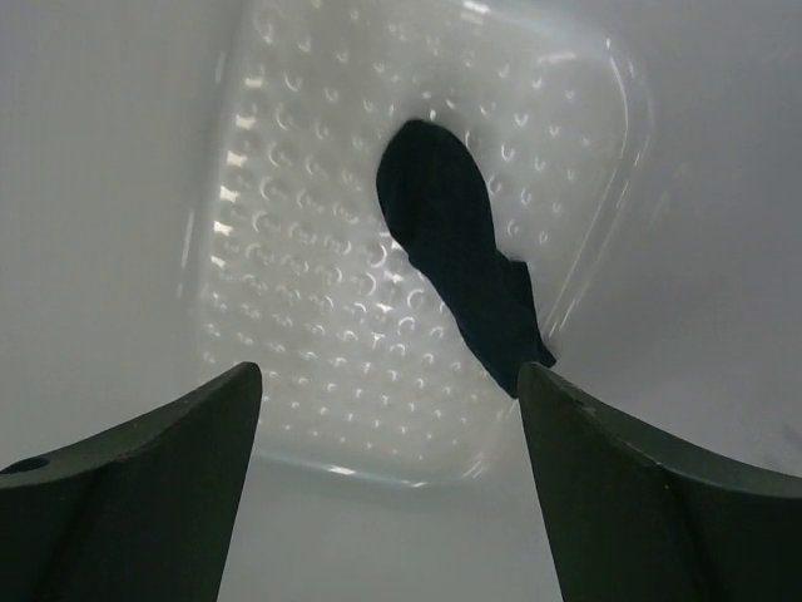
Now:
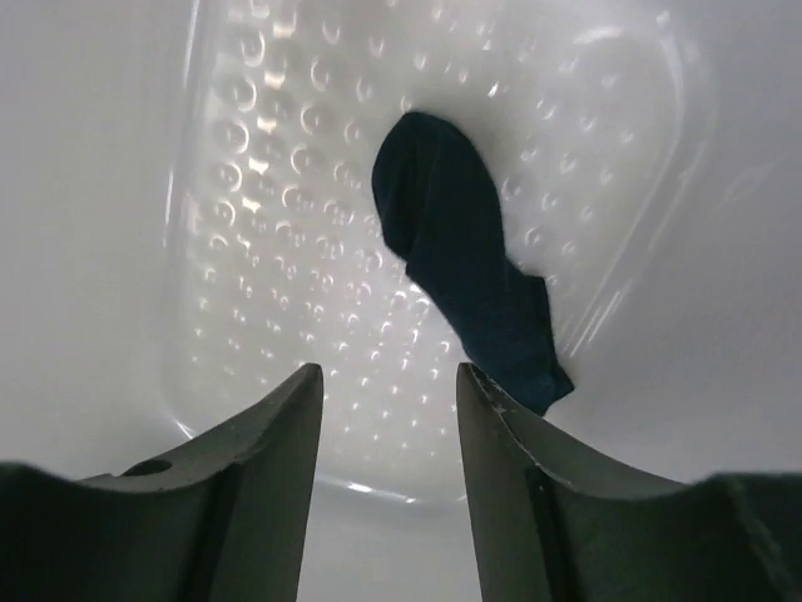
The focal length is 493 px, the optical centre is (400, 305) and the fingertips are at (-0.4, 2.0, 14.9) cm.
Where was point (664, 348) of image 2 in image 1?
[630, 321]
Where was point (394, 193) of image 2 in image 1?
[396, 192]
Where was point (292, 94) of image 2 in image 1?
[305, 108]
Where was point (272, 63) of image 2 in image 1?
[288, 81]
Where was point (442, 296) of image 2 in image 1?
[441, 283]
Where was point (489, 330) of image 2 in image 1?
[484, 313]
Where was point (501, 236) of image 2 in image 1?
[492, 227]
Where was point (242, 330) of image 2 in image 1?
[253, 325]
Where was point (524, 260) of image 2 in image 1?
[508, 248]
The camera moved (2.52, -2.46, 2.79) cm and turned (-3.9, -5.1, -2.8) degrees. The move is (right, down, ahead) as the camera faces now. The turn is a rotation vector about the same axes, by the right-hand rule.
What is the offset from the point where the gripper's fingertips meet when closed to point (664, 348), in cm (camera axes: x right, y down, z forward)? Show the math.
Same point in image 1: (630, 321)
Lens distortion: small
Without the rotation = (630, 321) rotated by (3.9, 5.1, 2.8) degrees = (685, 300)
Parallax in y = 300 − 348 = -48 px
Pixels from centre = 300 − 305 = -5 px
Depth = (focal length × move down − pixels from centre × move ahead) ÷ parallax = (493 × (-2.46) − (-5) × 2.79) ÷ (-48) = (-1212.78 − (-13.95)) ÷ (-48) = -1198.83 ÷ (-48) = 25.0 cm
Right of the camera = (x − centre x) × depth ÷ focal length = (664 − 400) × 25.0 ÷ 493 = 13.4 cm
Down from the camera = (y − centre y) × depth ÷ focal length = (348 − 305) × 25.0 ÷ 493 = 2.2 cm
Offset = (right, down, depth) − fingertips = (13.4, 2.2, 25.0) − (-0.4, 2.0, 14.9) = (13.8, 0.2, 10.1) cm
Between the fingers? no
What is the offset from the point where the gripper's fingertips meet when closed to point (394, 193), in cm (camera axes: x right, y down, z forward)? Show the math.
Same point in image 1: (396, 192)
Lens distortion: small
Without the rotation = (396, 192) rotated by (3.9, 5.1, 2.8) degrees = (447, 157)
Parallax in x = 447 − 394 = 53 px
Pixels from centre = 447 − 400 = 47 px
Depth = (focal length × move right − pixels from centre × move ahead) ÷ parallax = (493 × 2.52 − 47 × 2.79) ÷ 53 = (1242.36 − 131.13) ÷ 53 = 1111.23 ÷ 53 = 21.0 cm
Right of the camera = (x − centre x) × depth ÷ focal length = (394 − 400) × 21.0 ÷ 493 = -0.3 cm
Down from the camera = (y − centre y) × depth ÷ focal length = (193 − 305) × 21.0 ÷ 493 = -4.8 cm
Offset = (right, down, depth) − fingertips = (-0.3, -4.8, 21.0) − (-0.4, 2.0, 14.9) = (0.1, -6.8, 6.1) cm
Between the fingers? no
